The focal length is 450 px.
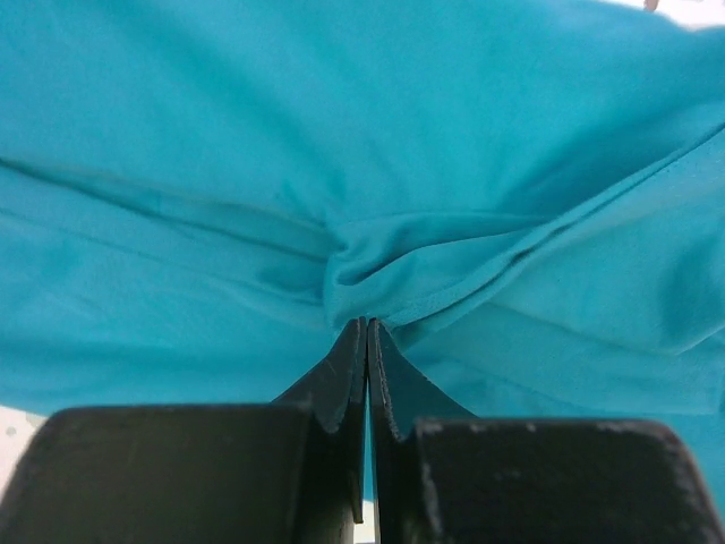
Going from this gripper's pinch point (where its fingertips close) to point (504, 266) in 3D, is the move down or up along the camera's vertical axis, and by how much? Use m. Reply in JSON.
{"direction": "up", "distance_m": 0.022}

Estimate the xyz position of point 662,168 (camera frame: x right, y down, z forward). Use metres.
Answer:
(0.101, -0.039, 0.153)

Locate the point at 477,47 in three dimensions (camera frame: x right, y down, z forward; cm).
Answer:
(3.9, -8.6, 16.4)

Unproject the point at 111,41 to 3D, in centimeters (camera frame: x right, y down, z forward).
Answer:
(-10.3, -9.4, 17.4)

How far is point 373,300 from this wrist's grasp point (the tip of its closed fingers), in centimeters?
2.4

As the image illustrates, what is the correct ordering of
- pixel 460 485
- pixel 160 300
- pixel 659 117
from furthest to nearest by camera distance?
pixel 160 300, pixel 659 117, pixel 460 485

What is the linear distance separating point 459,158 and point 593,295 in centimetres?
7.5

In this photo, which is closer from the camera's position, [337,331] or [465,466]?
[465,466]

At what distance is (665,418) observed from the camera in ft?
0.599

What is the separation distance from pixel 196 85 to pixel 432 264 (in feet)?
0.377

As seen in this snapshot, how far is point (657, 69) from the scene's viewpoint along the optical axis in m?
0.159

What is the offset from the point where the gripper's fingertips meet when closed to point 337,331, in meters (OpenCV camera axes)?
(-0.012, 0.003, 0.027)

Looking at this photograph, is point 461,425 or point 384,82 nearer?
point 461,425

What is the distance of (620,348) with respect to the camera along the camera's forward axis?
17.8 centimetres

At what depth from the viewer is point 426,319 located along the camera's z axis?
172mm

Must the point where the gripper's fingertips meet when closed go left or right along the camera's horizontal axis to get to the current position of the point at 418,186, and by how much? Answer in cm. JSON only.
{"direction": "right", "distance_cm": 1.9}

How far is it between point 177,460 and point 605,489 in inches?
1.17

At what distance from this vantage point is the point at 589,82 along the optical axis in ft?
0.527

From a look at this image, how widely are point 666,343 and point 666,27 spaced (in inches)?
4.58

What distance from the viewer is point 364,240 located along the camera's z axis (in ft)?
0.551

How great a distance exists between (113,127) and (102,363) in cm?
10.1

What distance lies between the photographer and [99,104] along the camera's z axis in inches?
6.95

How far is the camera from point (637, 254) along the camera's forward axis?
0.173m

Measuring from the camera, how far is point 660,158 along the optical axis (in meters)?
0.162

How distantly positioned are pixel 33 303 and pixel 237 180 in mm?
110

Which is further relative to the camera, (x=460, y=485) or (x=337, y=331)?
(x=337, y=331)

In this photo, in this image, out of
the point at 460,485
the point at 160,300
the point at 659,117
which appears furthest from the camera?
the point at 160,300
